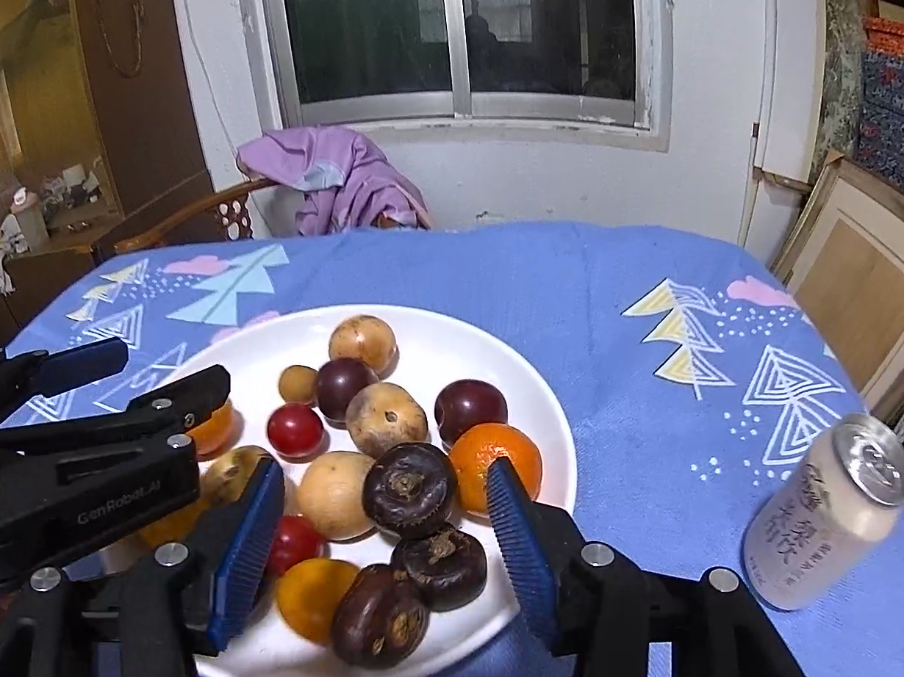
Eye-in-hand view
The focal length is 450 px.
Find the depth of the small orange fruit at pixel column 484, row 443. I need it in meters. 0.196
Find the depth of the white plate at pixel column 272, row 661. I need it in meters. 0.151
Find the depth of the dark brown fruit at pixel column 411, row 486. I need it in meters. 0.184
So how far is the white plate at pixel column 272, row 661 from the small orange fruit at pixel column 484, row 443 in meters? 0.134
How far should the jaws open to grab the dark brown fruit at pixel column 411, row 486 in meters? 0.039
